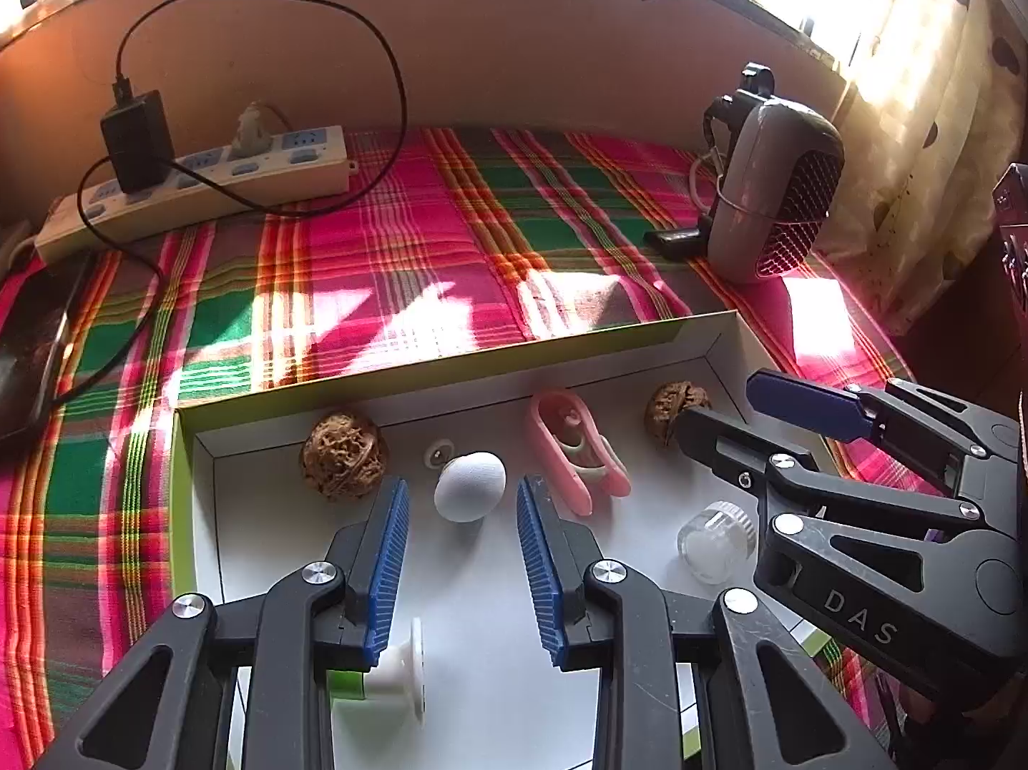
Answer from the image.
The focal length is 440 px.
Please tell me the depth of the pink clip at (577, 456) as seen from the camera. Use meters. Around 0.155 meters.
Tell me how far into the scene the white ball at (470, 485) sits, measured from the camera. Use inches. 5.3 inches from the camera.
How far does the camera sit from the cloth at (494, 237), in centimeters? Close to 25.8 centimeters.
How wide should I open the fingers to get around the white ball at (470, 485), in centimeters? The white ball at (470, 485): about 2.4 centimeters.
